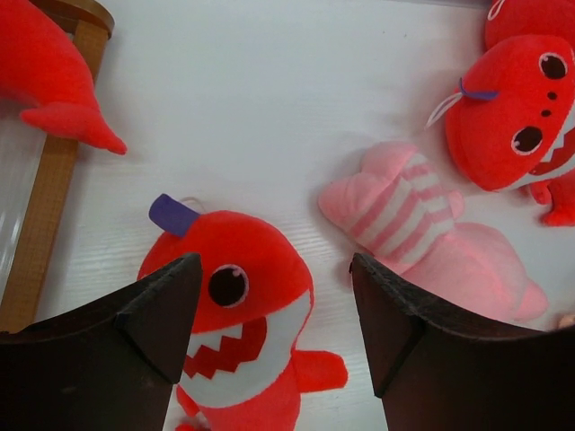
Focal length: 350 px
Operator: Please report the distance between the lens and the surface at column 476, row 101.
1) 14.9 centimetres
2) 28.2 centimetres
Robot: 2
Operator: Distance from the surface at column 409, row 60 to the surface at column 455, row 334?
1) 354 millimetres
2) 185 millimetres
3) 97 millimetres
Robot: 1
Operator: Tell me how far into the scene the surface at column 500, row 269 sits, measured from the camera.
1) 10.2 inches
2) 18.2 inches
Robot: 1
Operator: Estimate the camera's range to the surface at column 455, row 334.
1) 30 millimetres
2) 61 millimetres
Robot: 2
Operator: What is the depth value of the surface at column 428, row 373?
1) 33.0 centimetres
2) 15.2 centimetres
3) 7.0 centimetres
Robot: 3
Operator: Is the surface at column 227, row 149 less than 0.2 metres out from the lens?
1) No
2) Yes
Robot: 1
